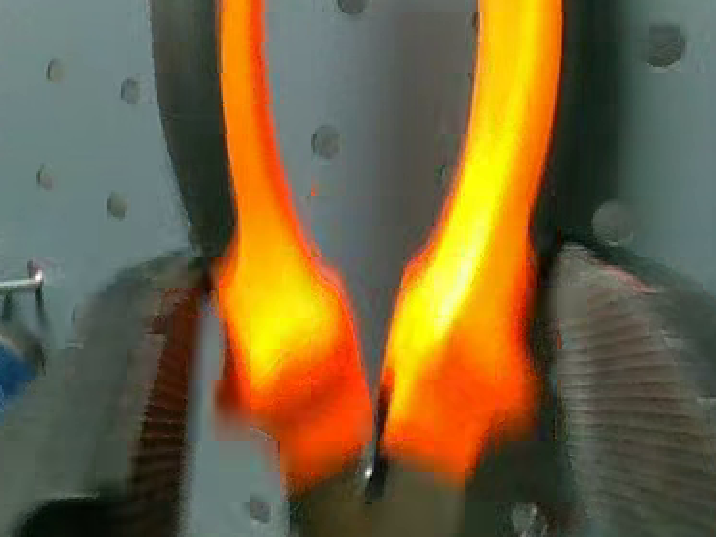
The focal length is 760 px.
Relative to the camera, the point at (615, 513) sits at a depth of 8.3cm.
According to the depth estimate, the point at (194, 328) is 8.4cm from the camera.
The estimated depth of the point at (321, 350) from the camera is 8.8cm.
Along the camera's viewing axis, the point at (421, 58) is 12.6cm out.
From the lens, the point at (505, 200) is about 9.0cm away.
